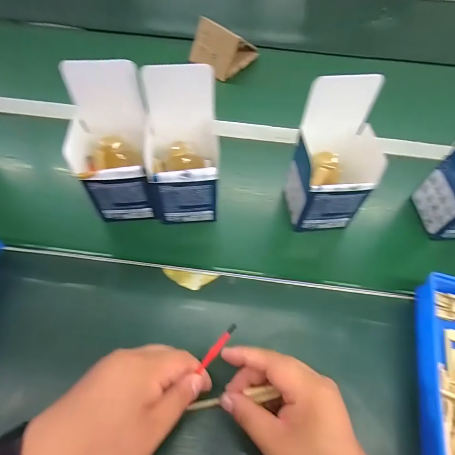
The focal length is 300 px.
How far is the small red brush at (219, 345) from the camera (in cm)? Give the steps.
Opposite edges: (235, 324), (197, 372)
Actual size across the line of sight ≈ 5.2 cm
Size in the image = √((235 - 197)² + (372 - 324)²) = 61 px
Depth = focal length · actual size / size in the image = 300 · 5.2 / 61 = 25.6 cm
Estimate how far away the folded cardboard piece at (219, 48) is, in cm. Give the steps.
Opposite edges: (197, 25), (256, 59)
Actual size across the line of sight ≈ 13.8 cm
Size in the image = √((256 - 197)² + (59 - 25)²) = 68 px
Depth = focal length · actual size / size in the image = 300 · 13.8 / 68 = 60.9 cm
